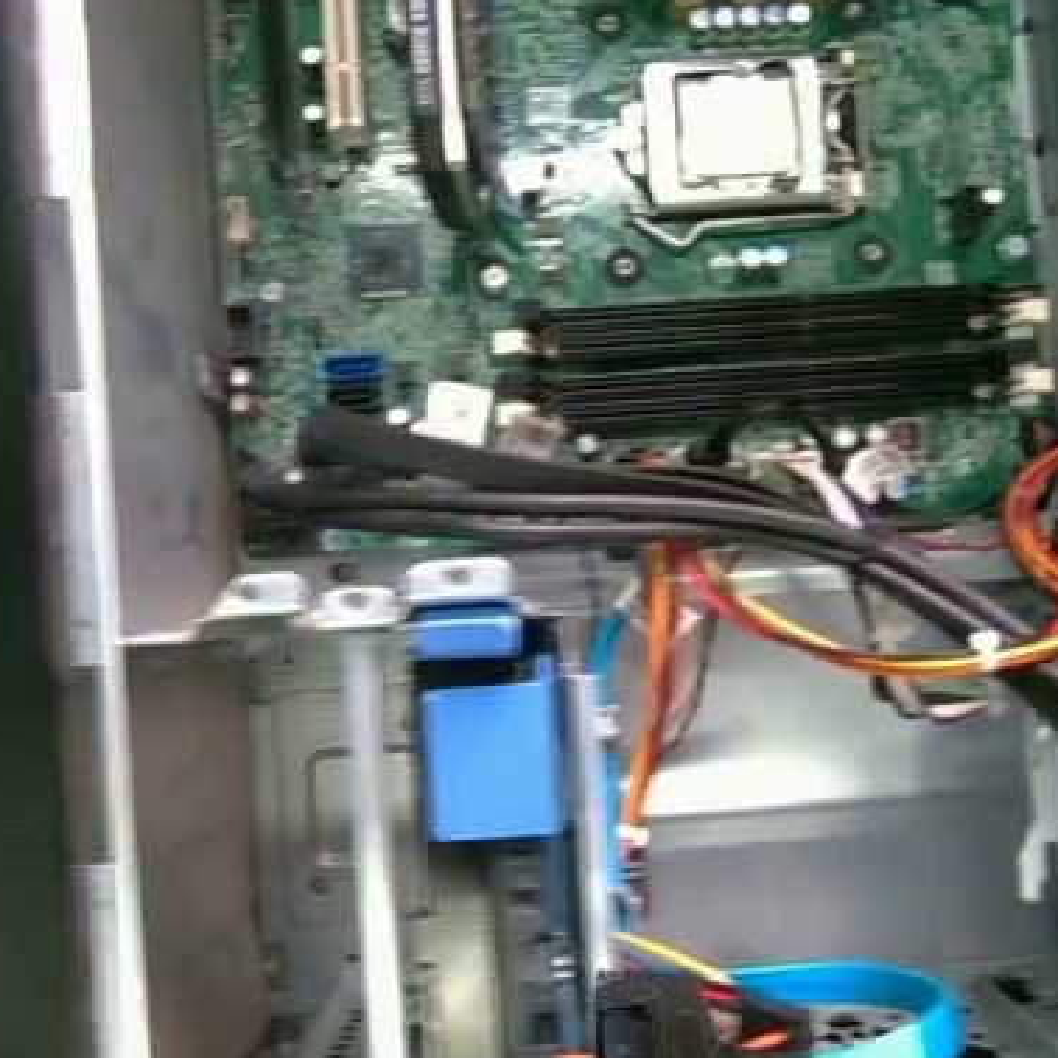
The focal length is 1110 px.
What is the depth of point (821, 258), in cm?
33.6
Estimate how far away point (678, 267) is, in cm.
33.5
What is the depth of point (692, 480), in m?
0.275
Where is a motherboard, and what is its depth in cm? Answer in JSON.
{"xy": [594, 180], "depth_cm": 33.5}
